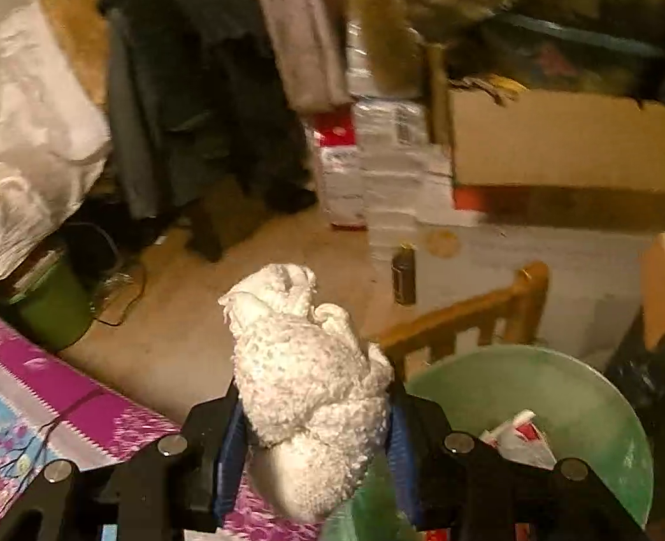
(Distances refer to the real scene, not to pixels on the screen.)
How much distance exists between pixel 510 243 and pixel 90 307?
4.462 feet

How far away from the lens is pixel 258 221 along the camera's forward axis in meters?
1.529

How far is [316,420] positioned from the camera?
93 millimetres

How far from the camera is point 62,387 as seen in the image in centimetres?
38.5

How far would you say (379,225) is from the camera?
1049mm

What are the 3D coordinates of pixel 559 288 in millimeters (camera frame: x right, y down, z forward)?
(427, 31, 647)

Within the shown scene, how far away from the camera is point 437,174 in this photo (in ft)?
2.470

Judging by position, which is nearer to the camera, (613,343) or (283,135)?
(613,343)

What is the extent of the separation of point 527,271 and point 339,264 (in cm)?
93.0

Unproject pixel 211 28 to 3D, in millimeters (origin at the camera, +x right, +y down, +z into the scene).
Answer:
(-309, -633, 843)

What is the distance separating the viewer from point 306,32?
95.3cm

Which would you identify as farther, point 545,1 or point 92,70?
point 92,70

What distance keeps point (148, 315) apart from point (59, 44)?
3.525 ft

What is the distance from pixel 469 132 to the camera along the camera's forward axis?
0.489 m

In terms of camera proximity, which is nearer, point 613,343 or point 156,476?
point 156,476

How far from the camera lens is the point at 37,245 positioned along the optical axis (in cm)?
99.6

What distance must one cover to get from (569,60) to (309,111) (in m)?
0.830

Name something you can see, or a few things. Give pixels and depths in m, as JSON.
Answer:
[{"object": "green bag", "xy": [601, 397], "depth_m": 0.271}, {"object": "crumpled white paper towel wad", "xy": [306, 365], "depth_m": 0.095}]
